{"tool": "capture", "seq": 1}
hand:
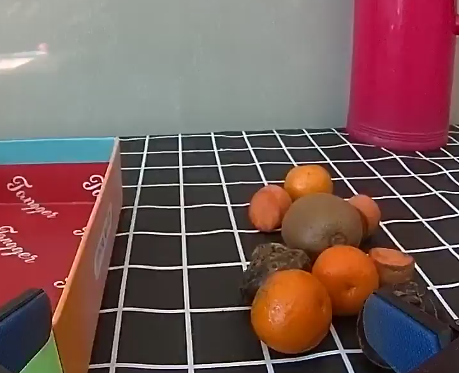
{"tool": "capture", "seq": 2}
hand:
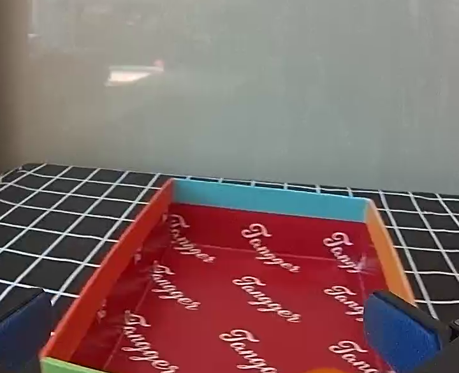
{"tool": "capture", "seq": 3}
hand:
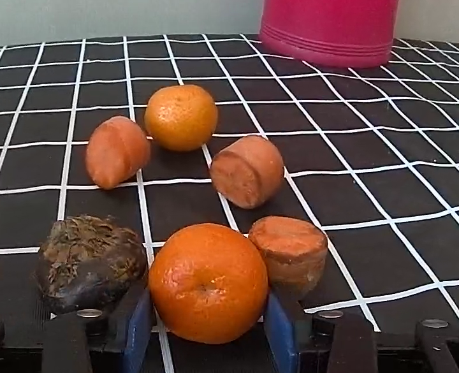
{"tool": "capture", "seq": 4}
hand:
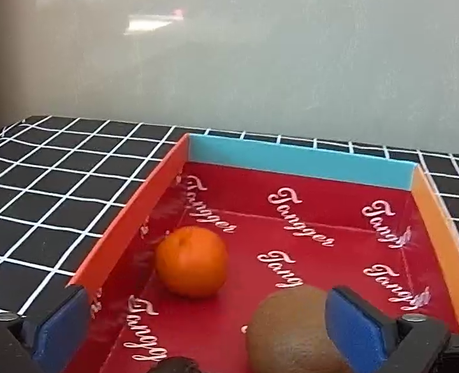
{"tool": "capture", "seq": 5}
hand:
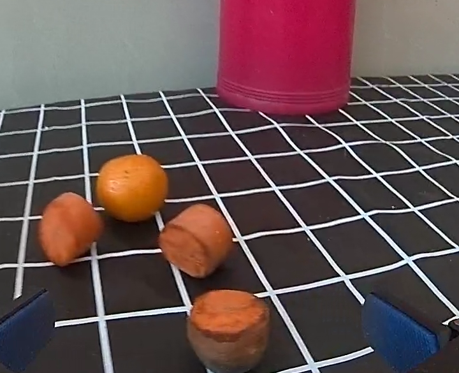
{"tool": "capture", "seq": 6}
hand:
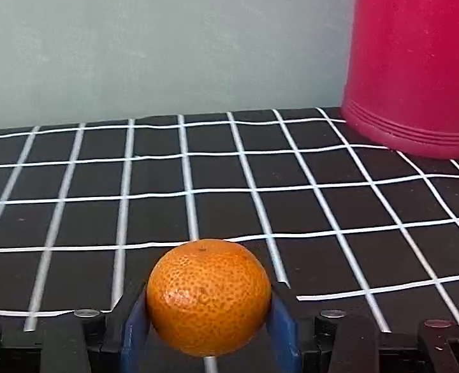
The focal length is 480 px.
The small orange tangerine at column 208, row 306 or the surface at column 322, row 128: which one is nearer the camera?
the small orange tangerine at column 208, row 306

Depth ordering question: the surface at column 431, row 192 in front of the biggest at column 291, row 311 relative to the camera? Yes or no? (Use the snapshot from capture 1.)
no

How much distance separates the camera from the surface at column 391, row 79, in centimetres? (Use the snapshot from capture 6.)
~32.9 cm

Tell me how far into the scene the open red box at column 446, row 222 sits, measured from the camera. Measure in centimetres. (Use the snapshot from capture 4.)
~24.3 cm

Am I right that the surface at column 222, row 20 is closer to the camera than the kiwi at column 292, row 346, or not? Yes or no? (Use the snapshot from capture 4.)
no

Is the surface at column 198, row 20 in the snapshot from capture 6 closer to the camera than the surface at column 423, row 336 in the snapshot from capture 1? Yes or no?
no

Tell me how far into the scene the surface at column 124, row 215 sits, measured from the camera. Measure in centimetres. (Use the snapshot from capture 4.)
~23.0 cm

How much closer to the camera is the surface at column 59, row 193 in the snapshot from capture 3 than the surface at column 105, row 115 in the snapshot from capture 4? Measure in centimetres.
37.0 cm

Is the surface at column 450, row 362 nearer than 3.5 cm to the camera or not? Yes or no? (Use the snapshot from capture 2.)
no

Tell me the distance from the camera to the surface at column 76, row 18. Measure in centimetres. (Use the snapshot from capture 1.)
~55.7 cm

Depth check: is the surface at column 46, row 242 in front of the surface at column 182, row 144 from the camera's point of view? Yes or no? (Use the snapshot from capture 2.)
yes

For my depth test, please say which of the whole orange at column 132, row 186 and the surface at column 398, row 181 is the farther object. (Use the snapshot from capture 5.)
the surface at column 398, row 181

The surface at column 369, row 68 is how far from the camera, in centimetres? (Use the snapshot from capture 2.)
~57.2 cm

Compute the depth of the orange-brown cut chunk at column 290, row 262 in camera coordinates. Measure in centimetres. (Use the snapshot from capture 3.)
~16.3 cm

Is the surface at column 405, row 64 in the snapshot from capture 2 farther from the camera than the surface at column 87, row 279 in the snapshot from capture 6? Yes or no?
yes

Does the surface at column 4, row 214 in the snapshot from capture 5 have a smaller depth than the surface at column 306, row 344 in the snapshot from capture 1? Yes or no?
no

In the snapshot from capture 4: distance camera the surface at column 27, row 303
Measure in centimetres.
~24.8 cm

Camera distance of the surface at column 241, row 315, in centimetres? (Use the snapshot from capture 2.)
~31.4 cm

